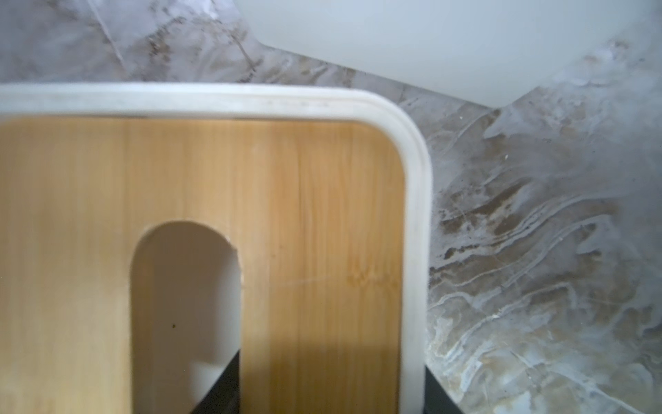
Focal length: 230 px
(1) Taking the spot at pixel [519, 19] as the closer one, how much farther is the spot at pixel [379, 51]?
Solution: I'd say 51 millimetres.
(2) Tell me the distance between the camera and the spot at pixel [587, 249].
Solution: Roughly 154 millimetres from the viewpoint.
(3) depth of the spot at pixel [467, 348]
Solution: Roughly 160 millimetres from the viewpoint.
